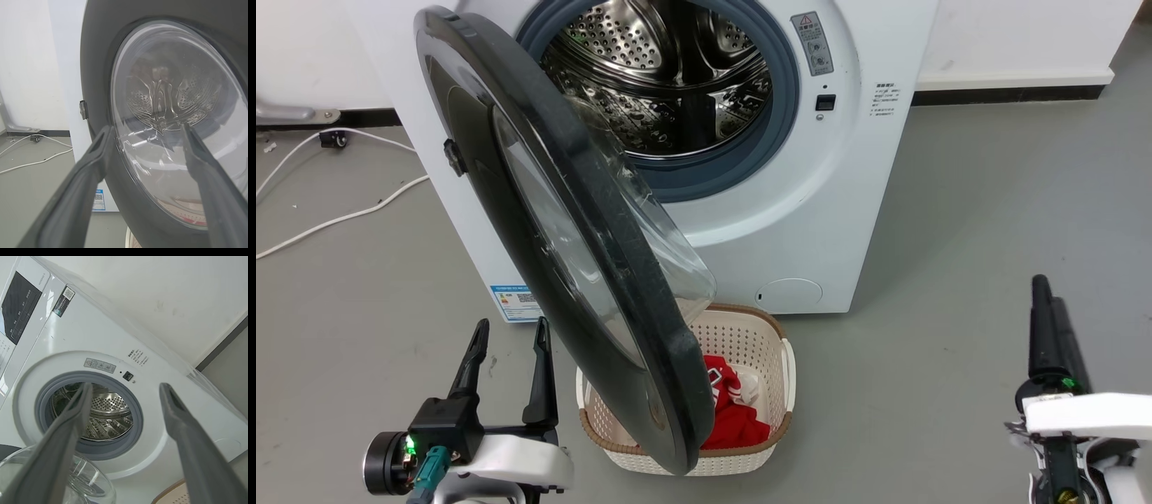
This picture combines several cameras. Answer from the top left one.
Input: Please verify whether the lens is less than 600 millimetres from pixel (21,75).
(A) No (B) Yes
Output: A
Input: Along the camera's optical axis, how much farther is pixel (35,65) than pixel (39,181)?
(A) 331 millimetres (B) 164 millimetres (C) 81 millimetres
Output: B
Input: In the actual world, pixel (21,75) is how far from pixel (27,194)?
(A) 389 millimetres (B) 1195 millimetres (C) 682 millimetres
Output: C
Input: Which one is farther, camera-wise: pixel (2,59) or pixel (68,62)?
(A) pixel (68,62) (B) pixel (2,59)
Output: B
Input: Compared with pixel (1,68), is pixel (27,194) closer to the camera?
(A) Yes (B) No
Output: A
